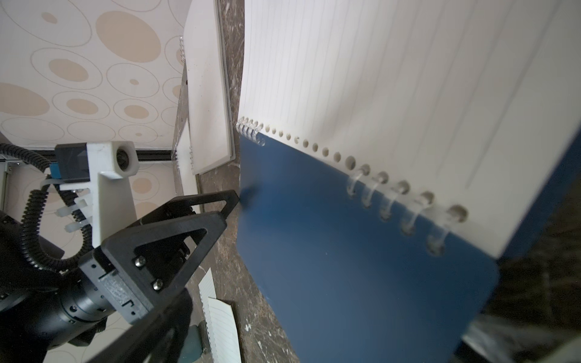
In the photo, does the spiral binding at (249, 129) appear to the left of the hand? (Y/N) Answer: Y
The spiral binding at (249, 129) — depth? Answer: about 199 millimetres
